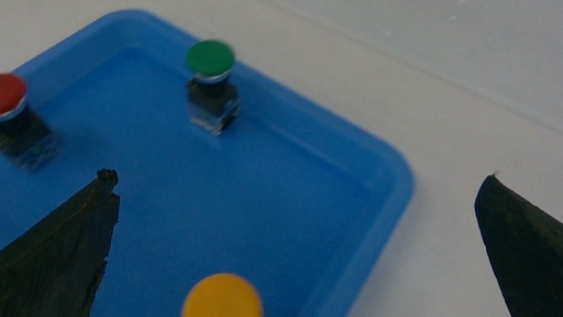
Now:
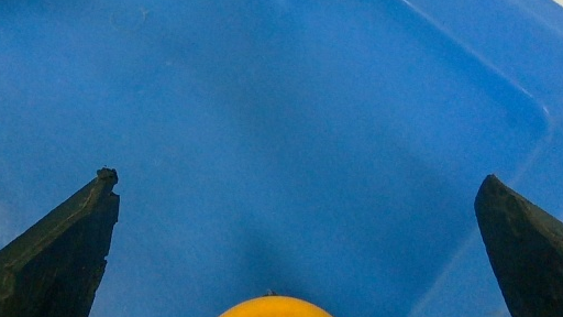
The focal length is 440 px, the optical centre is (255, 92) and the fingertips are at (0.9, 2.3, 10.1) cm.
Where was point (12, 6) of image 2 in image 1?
[56, 168]
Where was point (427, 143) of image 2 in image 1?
[306, 212]
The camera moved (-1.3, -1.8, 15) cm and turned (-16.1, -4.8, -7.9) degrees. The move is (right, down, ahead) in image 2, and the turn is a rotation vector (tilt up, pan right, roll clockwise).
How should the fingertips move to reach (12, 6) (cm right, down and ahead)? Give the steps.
Same point in image 1: (56, 168)
Lens distortion: small
Corrected for the turn = (56, 168) rotated by (16.1, 4.8, 7.9) degrees = (99, 19)
Shift in x = 99 - 12 = 87 px
Pixels from centre = 99 - 255 = -156 px
Depth = (focal length * move right - pixels from centre * move ahead) / shift = (440 * (-1.3) - (-156) * 15) / 87 = (-572 - (-2340)) / 87 = 1768 / 87 = 20.3 cm
Right of the camera = (x - centre x) * depth / focal length = (12 - 255) * 20.3 / 440 = -11.2 cm
Down from the camera = (y - centre y) * depth / focal length = (6 - 92) * 20.3 / 440 = -4.0 cm
Offset = (right, down, depth) - fingertips = (-11.2, -4.0, 20.3) - (0.9, 2.3, 10.1) = (-12.1, -6.3, 10.2) cm
If I closed now, would that point be between the fingertips? no
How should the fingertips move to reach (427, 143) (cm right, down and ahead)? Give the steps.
Same point in image 1: (306, 212)
Lens distortion: small
Corrected for the turn = (306, 212) rotated by (16.1, 4.8, 7.9) degrees = (333, 95)
Shift in x = 333 - 427 = -94 px
Pixels from centre = 333 - 255 = 78 px
Depth = (focal length * move right - pixels from centre * move ahead) / shift = (440 * (-1.3) - 78 * 15) / (-94) = (-572 - 1170) / (-94) = -1742 / (-94) = 18.5 cm
Right of the camera = (x - centre x) * depth / focal length = (427 - 255) * 18.5 / 440 = 7.2 cm
Down from the camera = (y - centre y) * depth / focal length = (143 - 92) * 18.5 / 440 = 2.1 cm
Offset = (right, down, depth) - fingertips = (7.2, 2.1, 18.5) - (0.9, 2.3, 10.1) = (6.3, -0.2, 8.4) cm
If I closed now, would that point be between the fingertips? no
